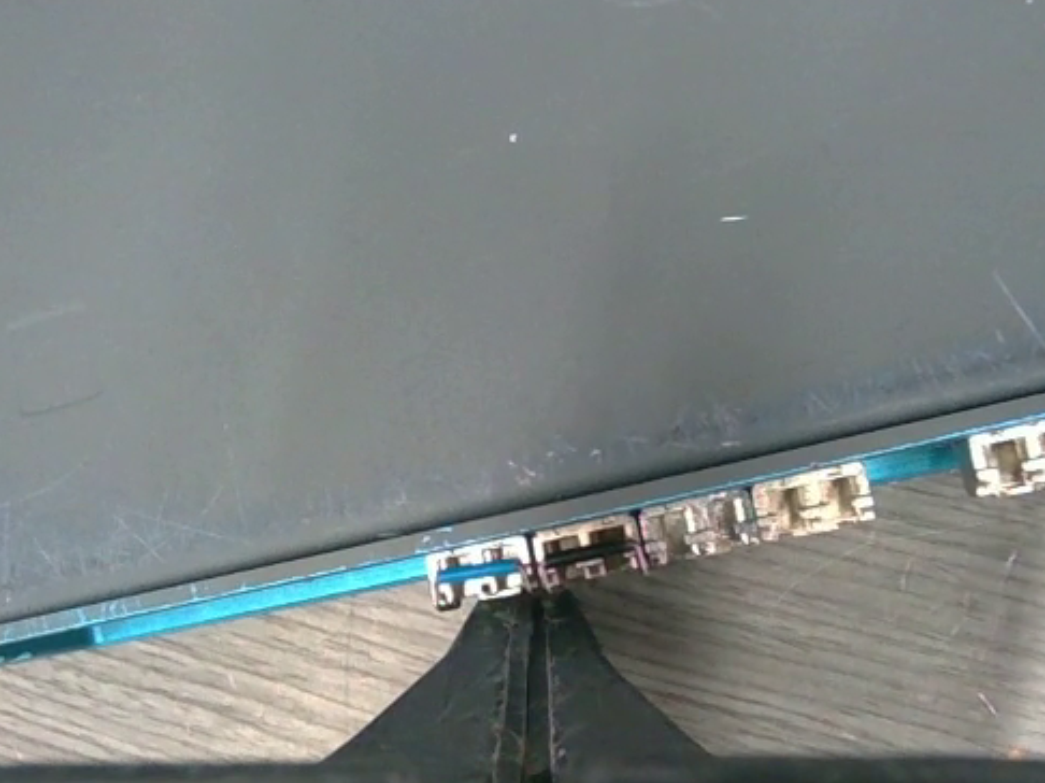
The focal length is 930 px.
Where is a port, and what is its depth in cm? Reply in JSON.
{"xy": [811, 502], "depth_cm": 11.0}
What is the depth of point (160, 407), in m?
0.124
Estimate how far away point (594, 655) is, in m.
0.112
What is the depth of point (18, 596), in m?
0.126
